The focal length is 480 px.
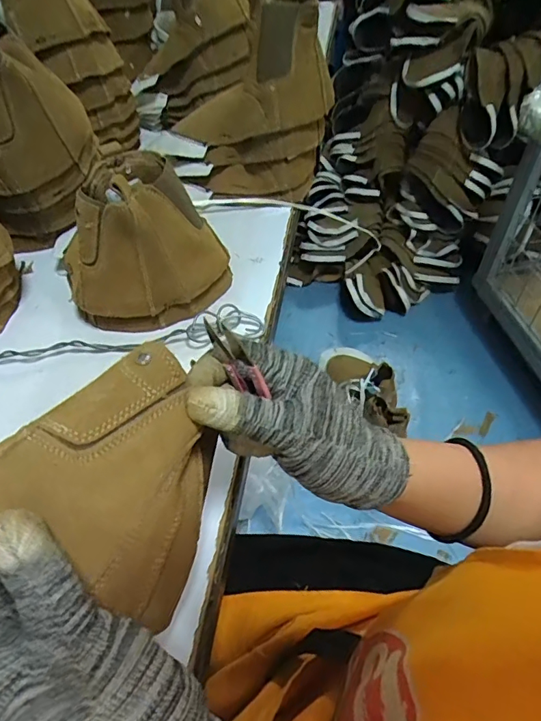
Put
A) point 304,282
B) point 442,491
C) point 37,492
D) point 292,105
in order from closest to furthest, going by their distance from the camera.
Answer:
1. point 37,492
2. point 442,491
3. point 292,105
4. point 304,282

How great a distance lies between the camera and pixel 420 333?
1607 mm

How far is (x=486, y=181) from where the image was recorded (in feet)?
5.282

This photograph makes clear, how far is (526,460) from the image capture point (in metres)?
0.348

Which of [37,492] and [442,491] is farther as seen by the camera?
[442,491]

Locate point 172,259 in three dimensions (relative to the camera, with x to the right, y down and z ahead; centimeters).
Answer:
(-10.0, -10.4, 49.4)

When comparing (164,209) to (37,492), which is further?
(164,209)

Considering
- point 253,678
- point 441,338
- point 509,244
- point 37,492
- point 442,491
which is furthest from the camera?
point 441,338

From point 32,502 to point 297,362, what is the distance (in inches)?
6.24

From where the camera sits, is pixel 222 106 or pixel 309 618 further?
pixel 222 106

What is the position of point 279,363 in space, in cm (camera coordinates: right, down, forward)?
(0.5, 0.2, 28.8)

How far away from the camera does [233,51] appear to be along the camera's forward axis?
0.769m

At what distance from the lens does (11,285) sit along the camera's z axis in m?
0.553

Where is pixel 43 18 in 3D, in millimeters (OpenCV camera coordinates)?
(-292, -439, 621)

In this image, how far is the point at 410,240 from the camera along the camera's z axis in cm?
170.6

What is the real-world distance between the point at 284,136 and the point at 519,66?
3.739 ft

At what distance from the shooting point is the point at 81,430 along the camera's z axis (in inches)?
9.12

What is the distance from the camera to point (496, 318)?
4.866ft

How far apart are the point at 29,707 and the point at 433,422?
4.359 ft

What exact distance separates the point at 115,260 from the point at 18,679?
0.366 meters

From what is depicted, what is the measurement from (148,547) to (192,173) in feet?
1.868

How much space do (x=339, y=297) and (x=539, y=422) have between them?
0.749m

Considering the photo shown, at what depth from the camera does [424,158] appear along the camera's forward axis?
1.656 m
